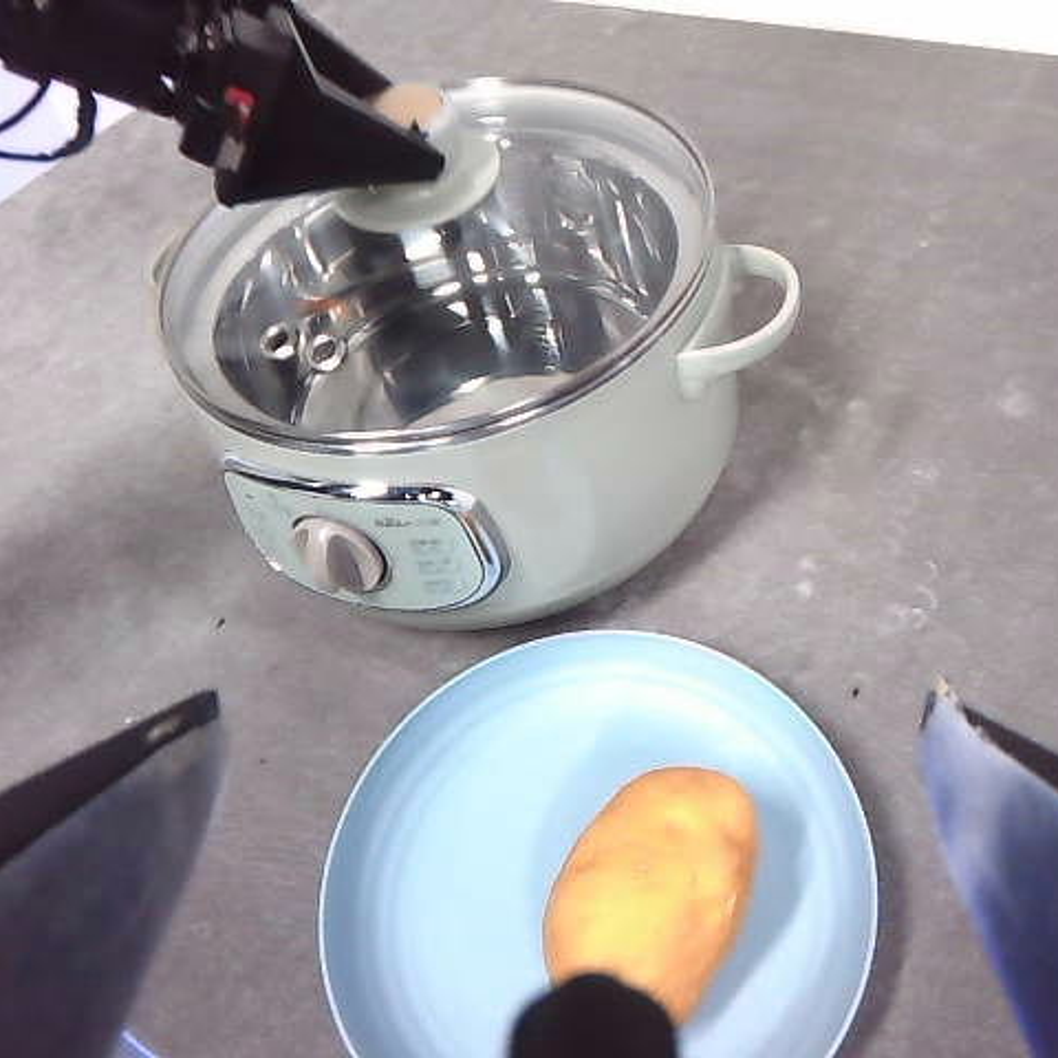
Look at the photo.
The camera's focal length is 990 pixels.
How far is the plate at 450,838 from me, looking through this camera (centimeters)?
about 39.4 centimeters
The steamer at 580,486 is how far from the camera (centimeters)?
about 38.5 centimeters
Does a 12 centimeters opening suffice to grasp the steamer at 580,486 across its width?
no
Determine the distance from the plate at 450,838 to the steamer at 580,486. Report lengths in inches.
about 5.9 inches
